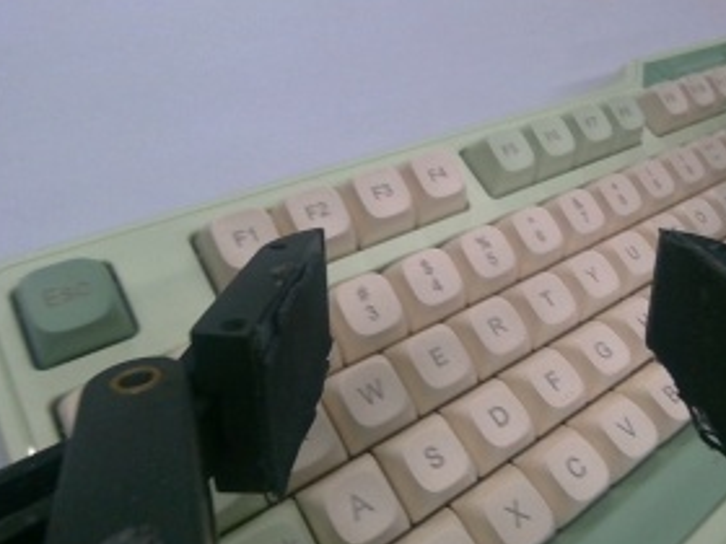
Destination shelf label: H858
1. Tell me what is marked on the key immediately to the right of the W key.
The letter E
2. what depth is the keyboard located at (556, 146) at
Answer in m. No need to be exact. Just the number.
0.17
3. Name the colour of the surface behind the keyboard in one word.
White
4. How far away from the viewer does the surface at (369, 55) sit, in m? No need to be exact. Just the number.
0.24
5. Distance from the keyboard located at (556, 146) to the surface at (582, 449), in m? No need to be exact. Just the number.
0.10
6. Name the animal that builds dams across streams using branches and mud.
The beaver
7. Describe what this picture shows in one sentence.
A green and cream computer keyboard sits on a plain pale surface, with the black jaws of a gripper in front of it.
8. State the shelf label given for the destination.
The destination shelf label is H858.
